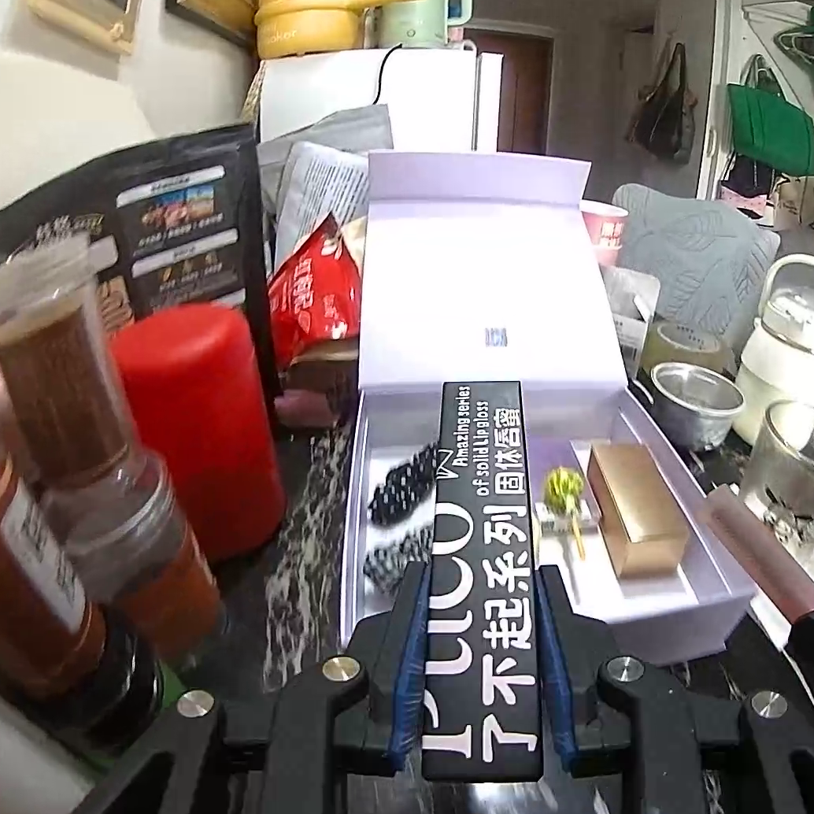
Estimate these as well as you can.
<question>between the red canister at (188, 360) and the white box at (477, 244) which is further from camera
Tell me briefly.</question>
<answer>Probably the white box.</answer>
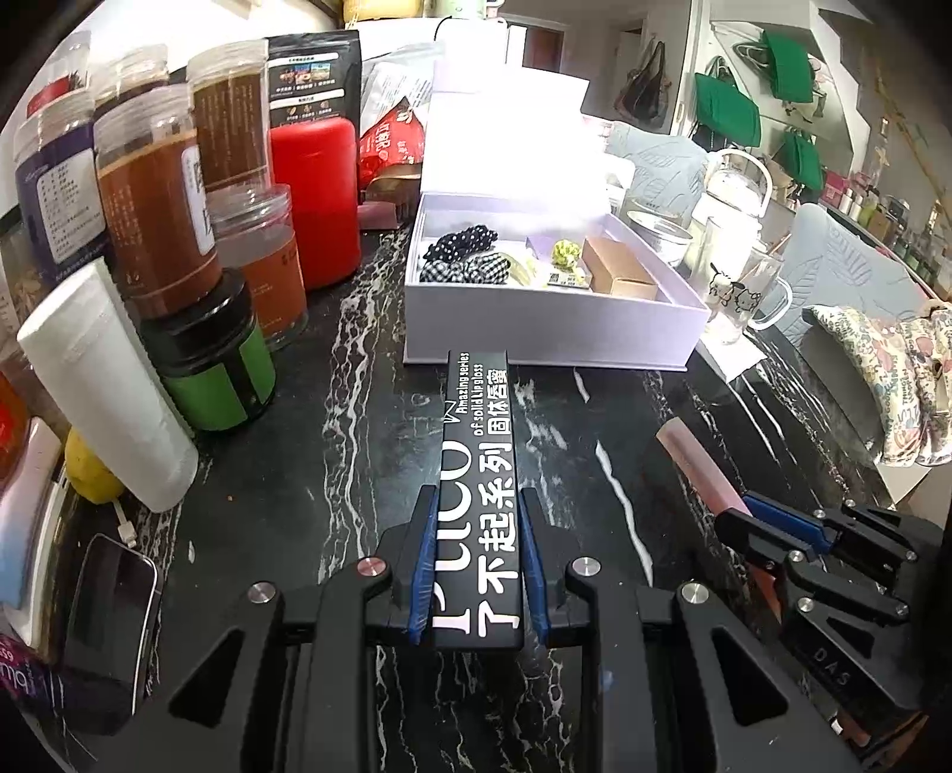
<question>between the white box at (586, 328) and the black lip-gloss box at (477, 588) which is further from camera
Tell me briefly.</question>
<answer>Probably the white box.</answer>
